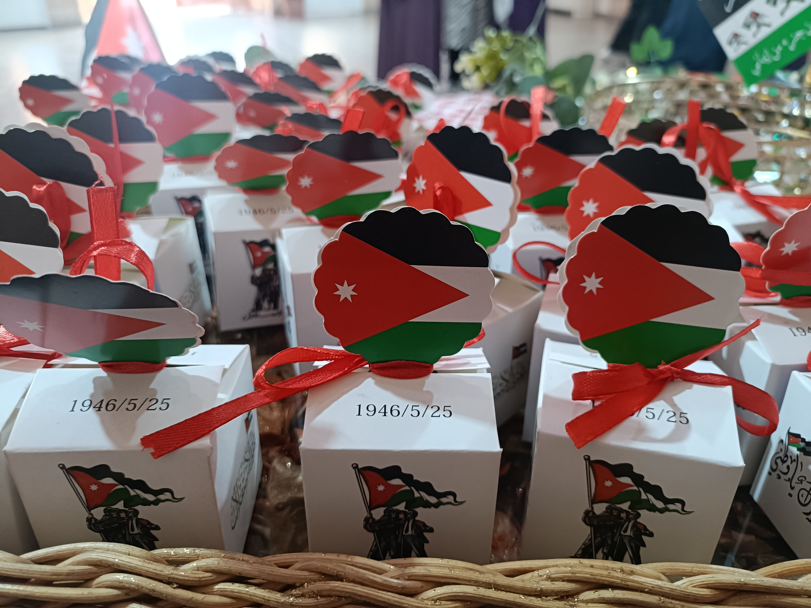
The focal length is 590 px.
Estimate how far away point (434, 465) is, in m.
0.17
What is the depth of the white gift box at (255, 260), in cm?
32.8
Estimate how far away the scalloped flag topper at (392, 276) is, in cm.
16.7
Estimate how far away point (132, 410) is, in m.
0.16
